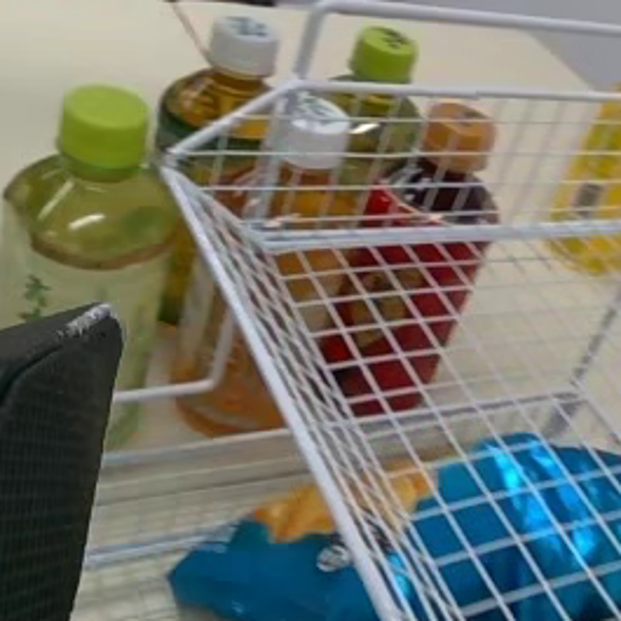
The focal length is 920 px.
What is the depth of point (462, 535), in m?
0.27
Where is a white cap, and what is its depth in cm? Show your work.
Pixel: (240, 45)
Edges: (209, 46), (277, 46)
Size in pixels = 277 - 209 = 68 px
Physical size ≈ 2.9 cm
Depth = focal length * physical size / size in pixels = 920 * 2.9 / 68 = 39.2 cm
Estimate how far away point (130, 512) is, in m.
0.36
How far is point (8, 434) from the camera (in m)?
0.07
